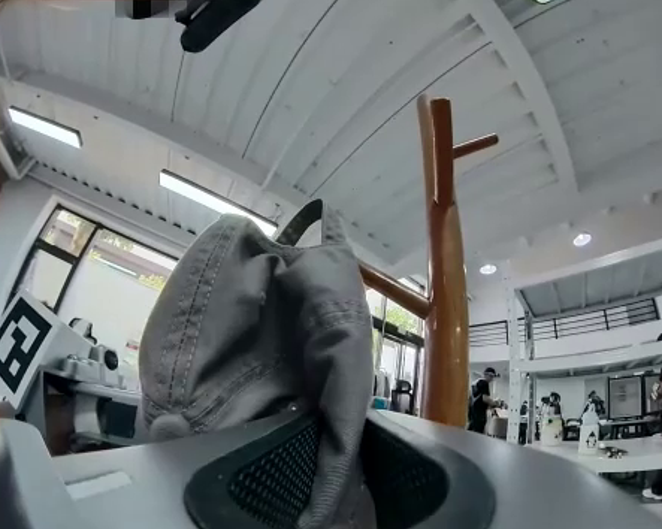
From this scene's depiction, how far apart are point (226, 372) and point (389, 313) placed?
515.8 cm

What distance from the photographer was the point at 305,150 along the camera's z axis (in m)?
1.797

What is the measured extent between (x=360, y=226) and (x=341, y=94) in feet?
4.371

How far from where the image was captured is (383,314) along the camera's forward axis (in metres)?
4.735

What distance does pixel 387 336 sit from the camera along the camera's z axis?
4.687 m

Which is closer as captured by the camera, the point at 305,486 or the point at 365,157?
the point at 305,486

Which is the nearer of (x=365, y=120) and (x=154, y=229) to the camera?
(x=365, y=120)

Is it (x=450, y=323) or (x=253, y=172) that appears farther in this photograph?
(x=253, y=172)

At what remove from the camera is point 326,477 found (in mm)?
72

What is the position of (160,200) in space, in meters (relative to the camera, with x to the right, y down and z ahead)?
(-2.310, -0.933, 2.714)

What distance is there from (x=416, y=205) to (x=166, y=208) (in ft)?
10.508

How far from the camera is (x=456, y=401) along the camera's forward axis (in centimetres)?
11.3

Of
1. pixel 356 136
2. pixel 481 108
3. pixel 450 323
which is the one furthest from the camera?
pixel 356 136

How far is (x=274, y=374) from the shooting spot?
0.361 ft

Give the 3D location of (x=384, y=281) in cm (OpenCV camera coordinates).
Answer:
(4.5, 1.4, 18.4)

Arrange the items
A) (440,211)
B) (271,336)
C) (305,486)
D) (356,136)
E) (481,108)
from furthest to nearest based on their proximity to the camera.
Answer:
(356,136), (481,108), (440,211), (271,336), (305,486)

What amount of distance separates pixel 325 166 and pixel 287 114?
51.4 centimetres

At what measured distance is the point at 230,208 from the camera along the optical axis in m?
2.057

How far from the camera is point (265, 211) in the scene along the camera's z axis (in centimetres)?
255.1

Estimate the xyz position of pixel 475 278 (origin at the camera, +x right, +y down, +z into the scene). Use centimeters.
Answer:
(406.7, 29.6, 568.5)

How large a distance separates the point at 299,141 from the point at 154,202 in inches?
95.07

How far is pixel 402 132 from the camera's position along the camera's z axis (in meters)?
1.489

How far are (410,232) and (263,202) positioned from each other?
1.599m
